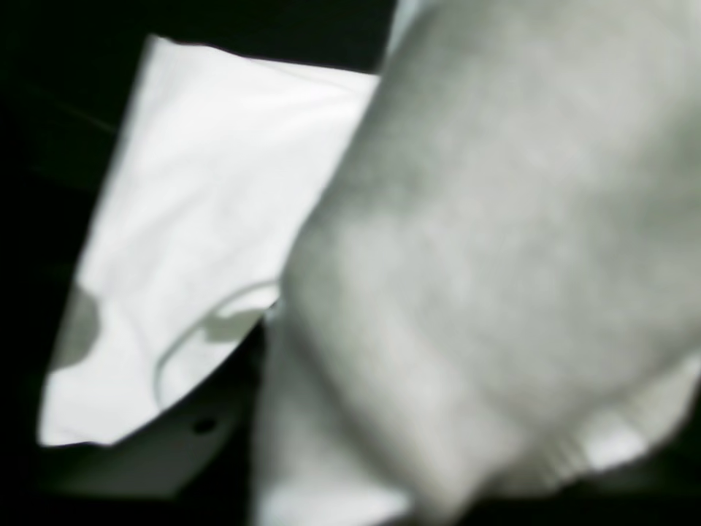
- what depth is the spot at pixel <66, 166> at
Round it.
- 0.20 m
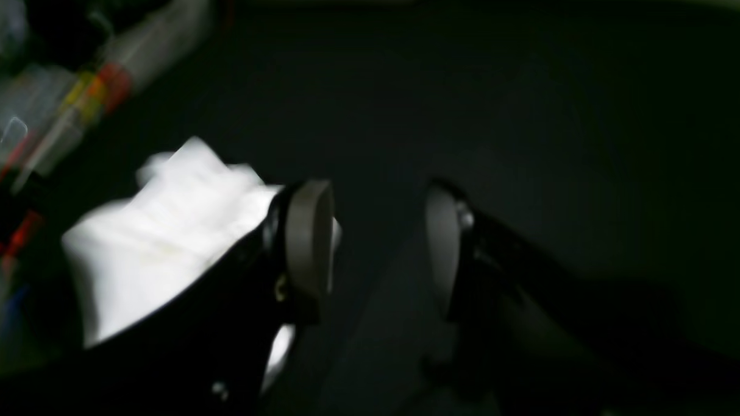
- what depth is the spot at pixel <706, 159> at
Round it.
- 0.19 m
